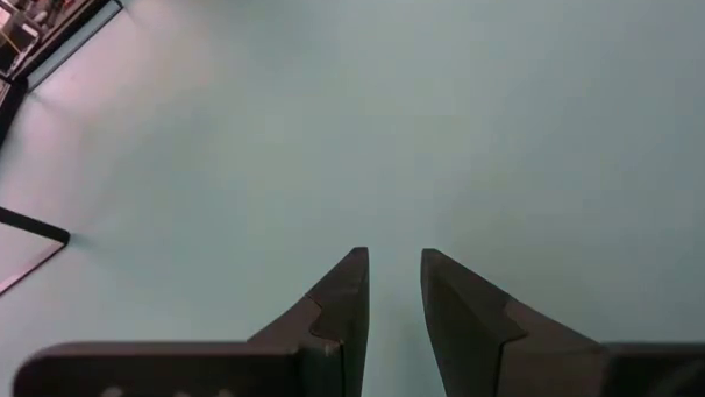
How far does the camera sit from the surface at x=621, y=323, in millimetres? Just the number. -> 96
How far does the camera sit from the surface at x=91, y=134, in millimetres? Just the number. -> 350
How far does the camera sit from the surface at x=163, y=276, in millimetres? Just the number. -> 206
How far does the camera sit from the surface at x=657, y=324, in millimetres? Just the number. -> 93
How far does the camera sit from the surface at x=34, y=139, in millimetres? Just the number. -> 433
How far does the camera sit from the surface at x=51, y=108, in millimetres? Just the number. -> 453
